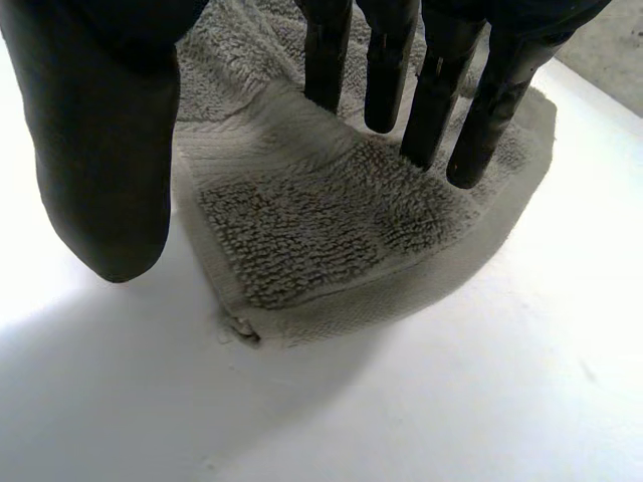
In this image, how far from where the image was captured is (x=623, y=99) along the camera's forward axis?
58.1 centimetres

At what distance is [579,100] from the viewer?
1.594ft

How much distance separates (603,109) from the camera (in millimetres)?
499

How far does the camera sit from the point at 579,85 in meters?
0.555

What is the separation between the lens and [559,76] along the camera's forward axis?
53.4 centimetres

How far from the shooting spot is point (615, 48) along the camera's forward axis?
56.9 centimetres

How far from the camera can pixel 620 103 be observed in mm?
581
